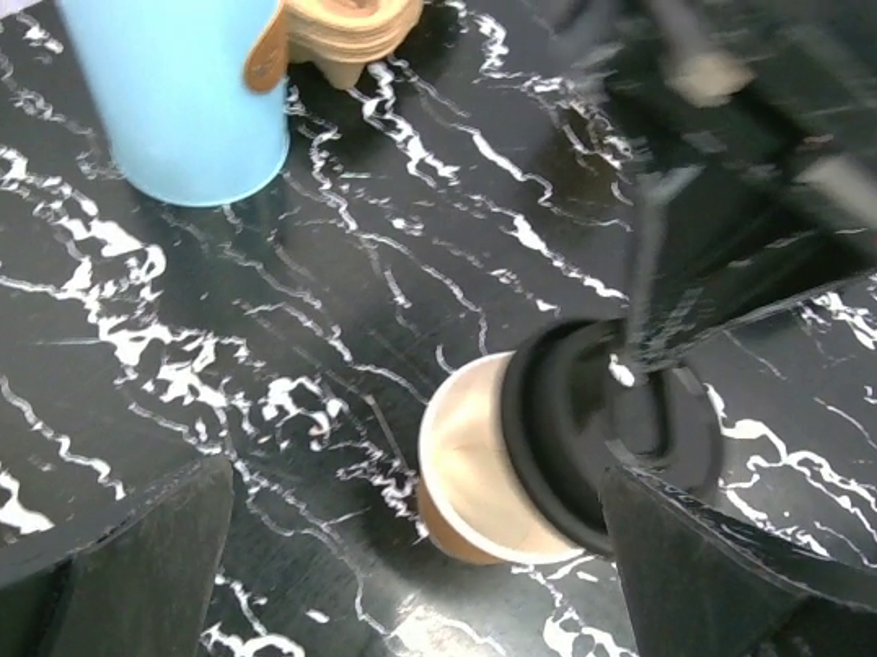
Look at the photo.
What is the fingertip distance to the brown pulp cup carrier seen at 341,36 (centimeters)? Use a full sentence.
Right now, the brown pulp cup carrier seen at 341,36 is 33.1 centimetres from the gripper tips.

